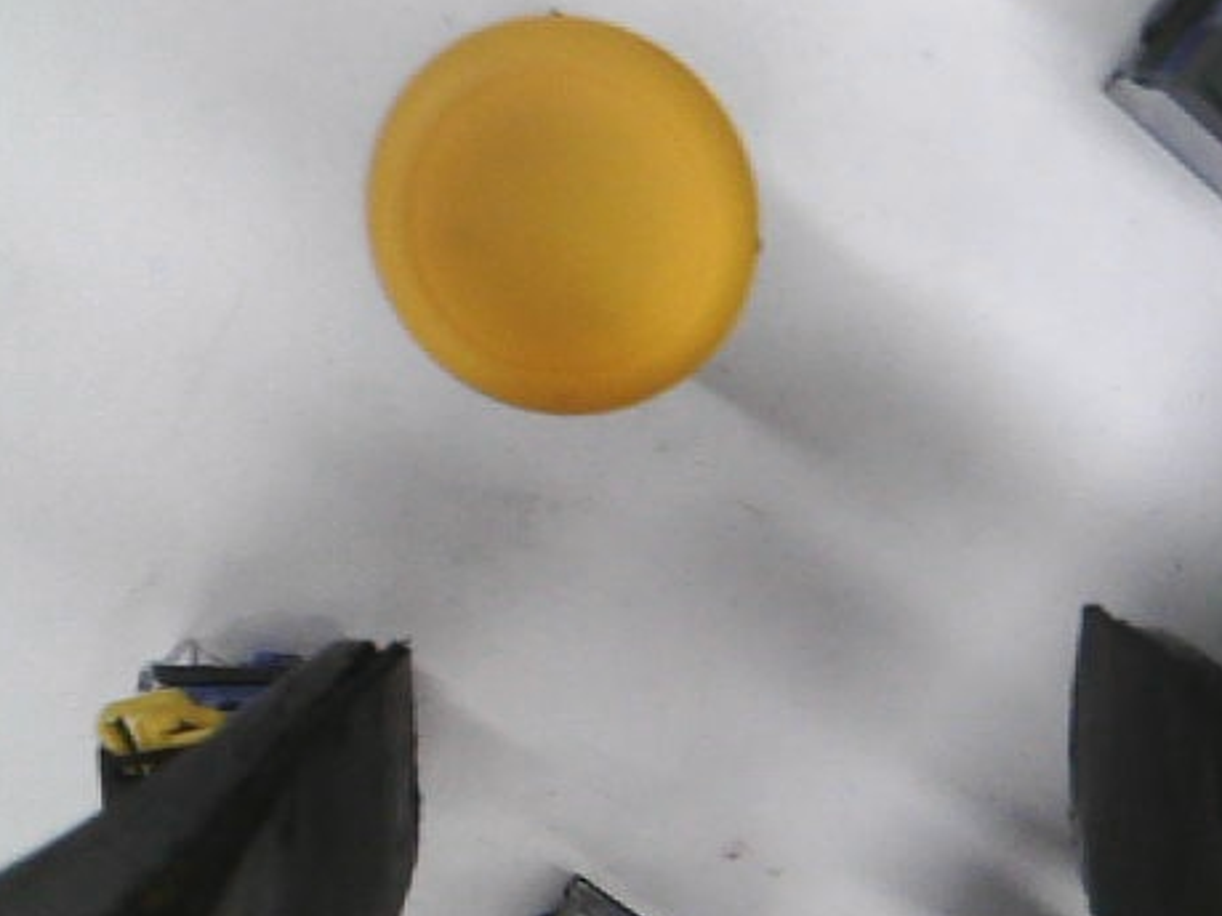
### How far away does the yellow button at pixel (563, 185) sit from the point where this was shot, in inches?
5.0 in or so.

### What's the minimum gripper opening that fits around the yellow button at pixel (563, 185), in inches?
My estimate is 1.5 in.

